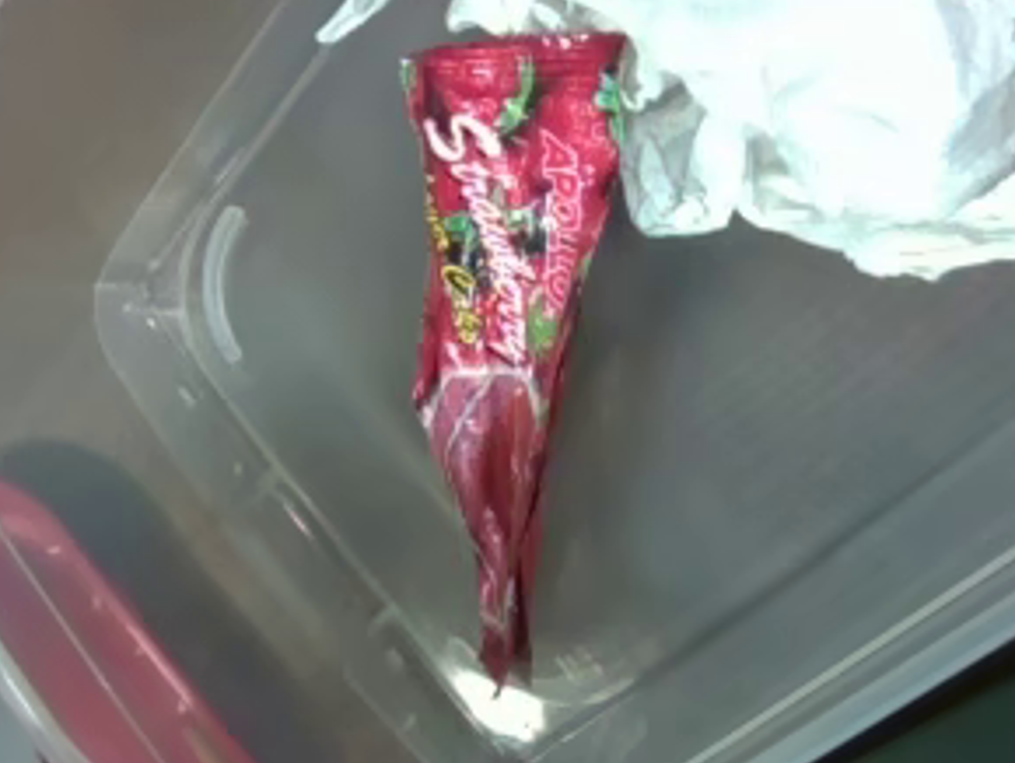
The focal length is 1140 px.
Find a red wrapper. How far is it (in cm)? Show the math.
Position in the image: (509, 99)
Opposite edges: (514, 40), (514, 666)
Span in pixels = 666 - 40 = 626 px
Physical span ~ 13.3 cm
Distance = focal length * physical span / span in pixels = 1140 * 13.3 / 626 = 24.2 cm
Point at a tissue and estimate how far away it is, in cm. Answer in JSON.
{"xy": [953, 75], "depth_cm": 15.4}
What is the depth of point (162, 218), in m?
0.29
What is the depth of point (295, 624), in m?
0.30
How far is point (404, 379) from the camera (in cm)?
27.2
